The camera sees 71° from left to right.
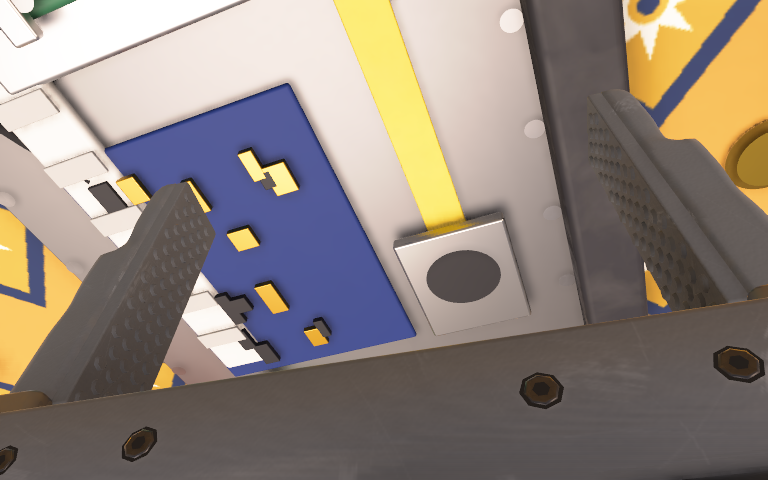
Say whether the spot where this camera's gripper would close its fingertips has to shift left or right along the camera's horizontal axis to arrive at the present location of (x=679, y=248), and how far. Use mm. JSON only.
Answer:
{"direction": "right", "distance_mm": 51}

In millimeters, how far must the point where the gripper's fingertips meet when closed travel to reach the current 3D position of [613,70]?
260

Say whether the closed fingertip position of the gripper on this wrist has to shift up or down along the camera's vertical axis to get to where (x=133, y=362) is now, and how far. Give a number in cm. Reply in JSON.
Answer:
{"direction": "down", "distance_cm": 4.6}

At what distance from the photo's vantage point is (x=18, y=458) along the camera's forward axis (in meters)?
0.072

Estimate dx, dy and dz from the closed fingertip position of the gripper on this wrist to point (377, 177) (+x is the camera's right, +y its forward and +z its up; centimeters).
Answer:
(-0.5, 29.8, 3.2)

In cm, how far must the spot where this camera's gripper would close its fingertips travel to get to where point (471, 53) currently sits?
26.2

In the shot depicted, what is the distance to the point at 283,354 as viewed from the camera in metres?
0.594

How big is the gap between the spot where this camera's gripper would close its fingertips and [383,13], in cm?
24.6

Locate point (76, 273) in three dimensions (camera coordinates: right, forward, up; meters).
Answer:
(-0.298, 0.526, -0.032)

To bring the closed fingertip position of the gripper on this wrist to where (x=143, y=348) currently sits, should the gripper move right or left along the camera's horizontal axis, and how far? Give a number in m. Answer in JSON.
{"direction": "left", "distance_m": 0.054}

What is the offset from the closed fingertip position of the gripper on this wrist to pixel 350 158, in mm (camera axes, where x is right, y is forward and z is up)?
(-27, 286, 46)

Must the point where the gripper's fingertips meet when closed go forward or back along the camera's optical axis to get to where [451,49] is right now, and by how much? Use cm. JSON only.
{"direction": "forward", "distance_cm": 22.7}

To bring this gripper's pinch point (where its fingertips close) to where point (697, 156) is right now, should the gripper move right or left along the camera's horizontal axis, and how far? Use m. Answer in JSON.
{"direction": "right", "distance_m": 0.062}

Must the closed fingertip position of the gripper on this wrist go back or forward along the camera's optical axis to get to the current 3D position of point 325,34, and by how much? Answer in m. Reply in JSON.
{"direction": "forward", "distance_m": 0.222}

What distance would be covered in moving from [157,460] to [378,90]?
35.8 cm

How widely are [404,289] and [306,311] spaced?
0.334ft

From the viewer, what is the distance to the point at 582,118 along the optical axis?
371mm

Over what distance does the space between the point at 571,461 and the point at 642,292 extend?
0.476m

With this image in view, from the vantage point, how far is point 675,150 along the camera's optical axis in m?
0.110

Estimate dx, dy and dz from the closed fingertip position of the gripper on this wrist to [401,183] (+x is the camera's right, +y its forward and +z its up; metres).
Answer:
(0.015, 0.302, 0.028)
